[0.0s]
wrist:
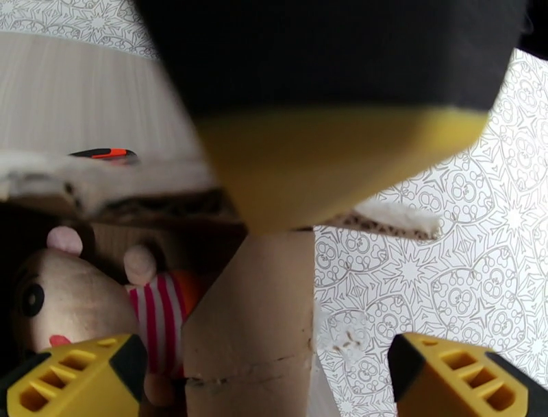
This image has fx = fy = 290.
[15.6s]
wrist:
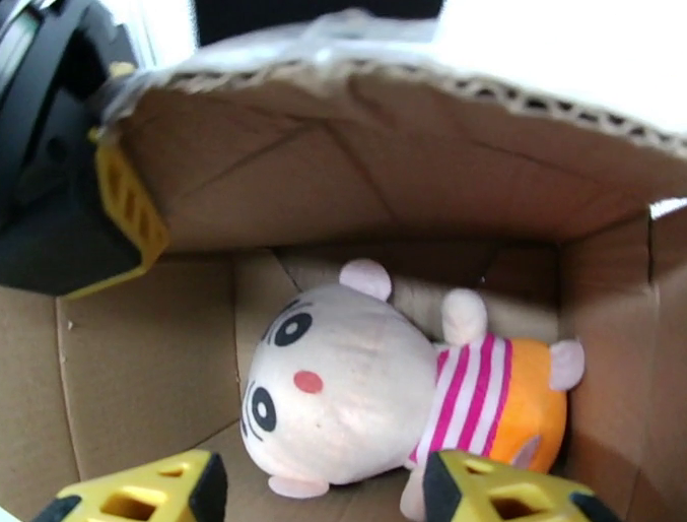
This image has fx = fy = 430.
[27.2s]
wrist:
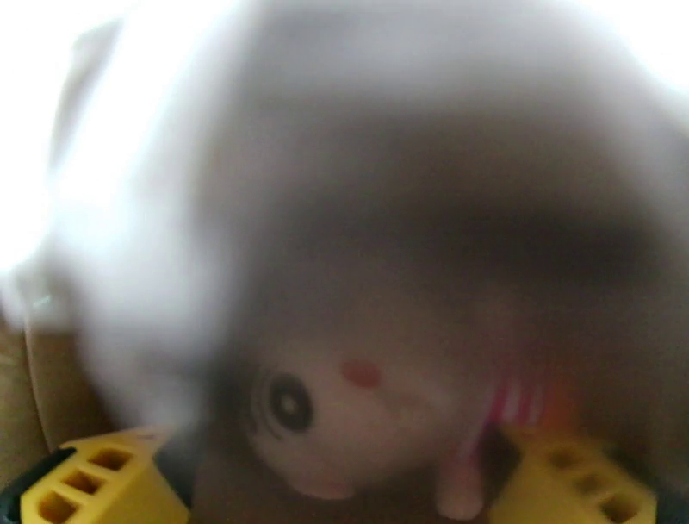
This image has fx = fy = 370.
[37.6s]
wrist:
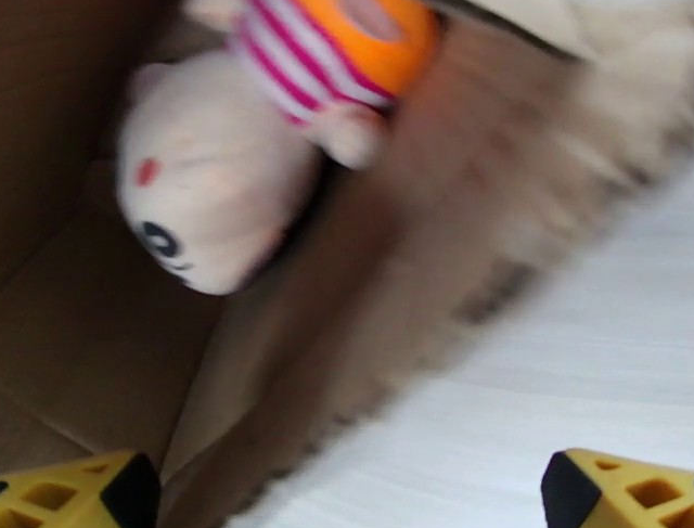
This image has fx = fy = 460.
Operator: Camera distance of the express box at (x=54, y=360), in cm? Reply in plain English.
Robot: The picture puts the express box at (x=54, y=360) at a depth of 20 centimetres.
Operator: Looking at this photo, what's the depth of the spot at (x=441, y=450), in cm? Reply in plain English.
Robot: The spot at (x=441, y=450) is at a depth of 27 centimetres.
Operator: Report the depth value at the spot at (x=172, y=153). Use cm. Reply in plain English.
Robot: Seen from the camera, the spot at (x=172, y=153) lies at a depth of 16 centimetres.
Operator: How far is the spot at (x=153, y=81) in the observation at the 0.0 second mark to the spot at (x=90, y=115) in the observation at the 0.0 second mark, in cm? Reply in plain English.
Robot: Measured in 3D, the distance from the spot at (x=153, y=81) in the observation at the 0.0 second mark to the spot at (x=90, y=115) in the observation at the 0.0 second mark is 17 centimetres.
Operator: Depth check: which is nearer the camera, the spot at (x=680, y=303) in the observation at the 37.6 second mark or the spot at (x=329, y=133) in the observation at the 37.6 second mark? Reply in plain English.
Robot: Of the two, the spot at (x=680, y=303) in the observation at the 37.6 second mark and the spot at (x=329, y=133) in the observation at the 37.6 second mark, the one nearest the camera is the spot at (x=329, y=133) in the observation at the 37.6 second mark.
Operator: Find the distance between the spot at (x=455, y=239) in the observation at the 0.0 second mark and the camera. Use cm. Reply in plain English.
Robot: The camera is separated from the spot at (x=455, y=239) in the observation at the 0.0 second mark by 39 centimetres.
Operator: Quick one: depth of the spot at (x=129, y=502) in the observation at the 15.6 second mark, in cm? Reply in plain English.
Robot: In camera coordinates, the spot at (x=129, y=502) in the observation at the 15.6 second mark has a depth of 7 centimetres.
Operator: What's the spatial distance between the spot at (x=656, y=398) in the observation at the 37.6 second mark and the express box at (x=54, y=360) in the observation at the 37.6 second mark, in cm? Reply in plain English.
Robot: A straight line from the spot at (x=656, y=398) in the observation at the 37.6 second mark to the express box at (x=54, y=360) in the observation at the 37.6 second mark would be 33 centimetres long.
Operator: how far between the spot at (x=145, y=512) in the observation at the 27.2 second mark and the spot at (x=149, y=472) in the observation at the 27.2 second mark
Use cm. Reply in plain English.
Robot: As the crow flies, the spot at (x=145, y=512) in the observation at the 27.2 second mark to the spot at (x=149, y=472) in the observation at the 27.2 second mark is 1 centimetre.
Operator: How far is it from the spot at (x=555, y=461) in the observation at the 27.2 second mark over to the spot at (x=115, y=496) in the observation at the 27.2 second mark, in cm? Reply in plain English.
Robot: distance from the spot at (x=555, y=461) in the observation at the 27.2 second mark to the spot at (x=115, y=496) in the observation at the 27.2 second mark is roughly 10 centimetres
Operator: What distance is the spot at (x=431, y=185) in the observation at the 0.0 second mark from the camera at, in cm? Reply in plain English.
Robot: The range from the camera to the spot at (x=431, y=185) in the observation at the 0.0 second mark is 41 centimetres.
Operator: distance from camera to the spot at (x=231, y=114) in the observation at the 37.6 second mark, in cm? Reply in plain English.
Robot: As far as I can tell, the spot at (x=231, y=114) in the observation at the 37.6 second mark is 16 centimetres from the camera.
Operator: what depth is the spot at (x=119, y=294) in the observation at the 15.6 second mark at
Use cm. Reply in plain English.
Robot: Seen from the camera, the spot at (x=119, y=294) in the observation at the 15.6 second mark lies at a depth of 18 centimetres.
